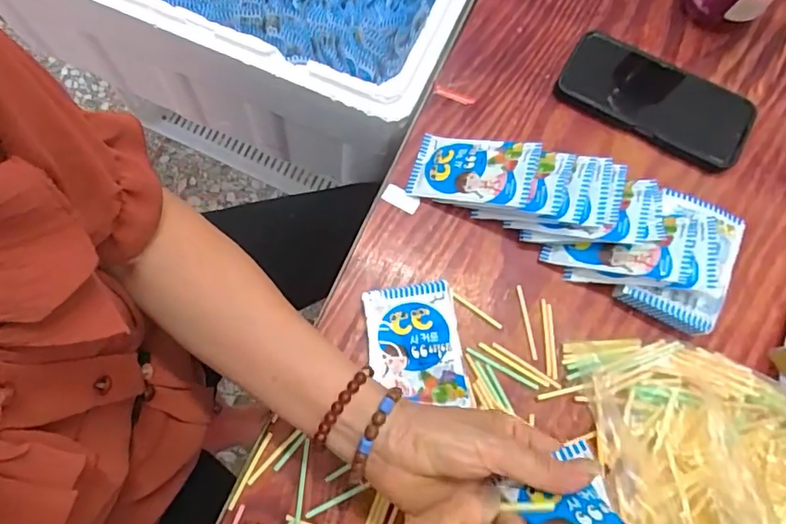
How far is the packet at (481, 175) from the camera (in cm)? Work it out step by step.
Edges: (412, 168), (533, 177)
Physical size ≈ 10.6 cm
Size in the image = √((533 - 412)² + (177 - 168)²) = 121 px
Focal length ≈ 520 px
Depth = focal length · physical size / size in the image = 520 · 10.6 / 121 = 45.6 cm
